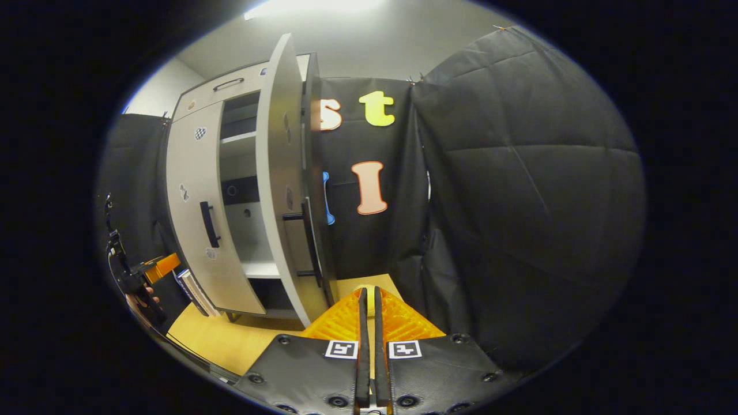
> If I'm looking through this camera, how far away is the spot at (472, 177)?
Estimated at 62.3cm.
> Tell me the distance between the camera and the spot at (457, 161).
About 69.5cm from the camera.
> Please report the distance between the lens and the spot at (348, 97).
About 89.9cm from the camera.
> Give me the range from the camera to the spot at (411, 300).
About 105.1cm from the camera.
